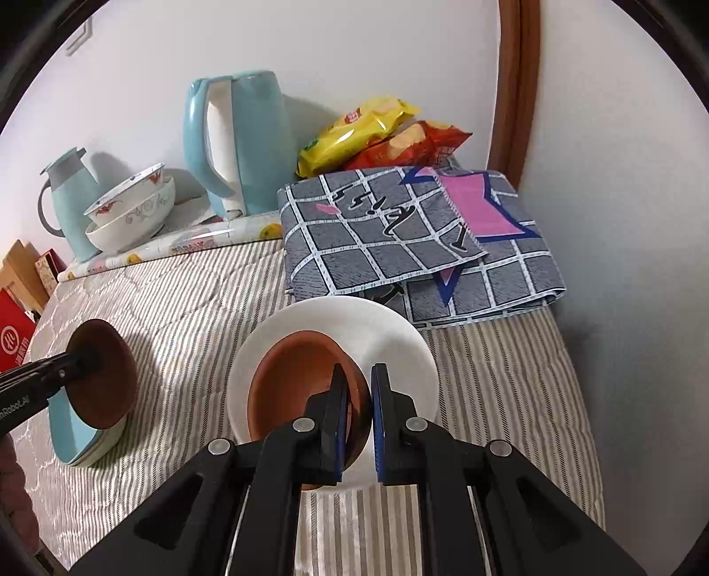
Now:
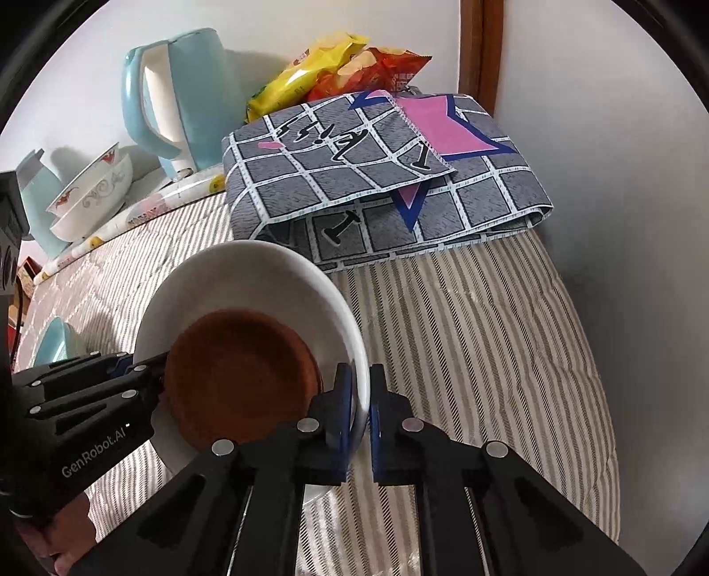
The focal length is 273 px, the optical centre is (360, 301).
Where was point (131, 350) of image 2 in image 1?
[173, 378]
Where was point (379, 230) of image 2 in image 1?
[419, 302]
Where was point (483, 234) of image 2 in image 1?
[505, 310]
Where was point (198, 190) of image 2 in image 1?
[248, 234]
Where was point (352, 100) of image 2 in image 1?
[403, 175]
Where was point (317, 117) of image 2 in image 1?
[371, 187]
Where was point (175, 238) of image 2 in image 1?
[223, 277]
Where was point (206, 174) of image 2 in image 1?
[258, 220]
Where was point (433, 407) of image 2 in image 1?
hidden
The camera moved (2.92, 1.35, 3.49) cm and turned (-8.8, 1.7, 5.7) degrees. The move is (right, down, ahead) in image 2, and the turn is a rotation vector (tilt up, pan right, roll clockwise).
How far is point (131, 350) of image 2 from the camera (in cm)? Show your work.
Match in image 1: (173, 378)
Lens distortion: too large to triangulate
Estimated depth ~ 17.7 cm
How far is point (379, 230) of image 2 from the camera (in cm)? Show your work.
Match in image 1: (419, 302)
Lens distortion: small
Without the rotation = (419, 302) rotated by (8.8, -1.7, -5.7) degrees = (409, 254)
Disparity in x = 409 - 379 = 30 px
Pixels from centre = 409 - 360 = 49 px
Depth = (focal length * move right - pixels from centre * move ahead) / disparity = (273 * 2.92 - 49 * 3.49) / 30 = (797.16 - 171.01) / 30 = 626.15 / 30 = 20.9 cm
